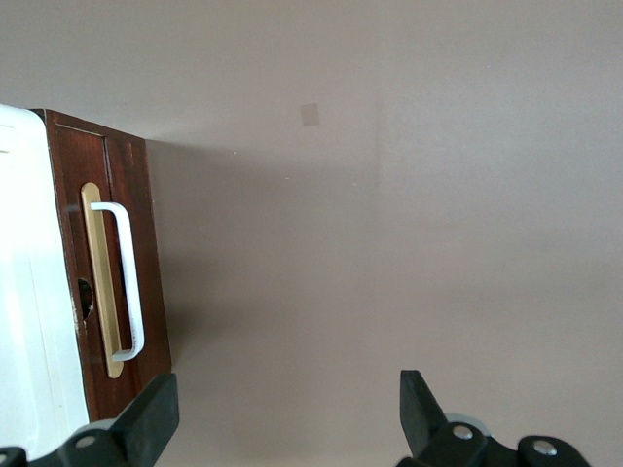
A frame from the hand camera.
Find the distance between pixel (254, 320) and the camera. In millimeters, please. 570 millimetres
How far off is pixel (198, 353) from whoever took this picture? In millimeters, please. 575 millimetres
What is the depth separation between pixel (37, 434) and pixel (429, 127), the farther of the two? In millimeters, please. 239 millimetres
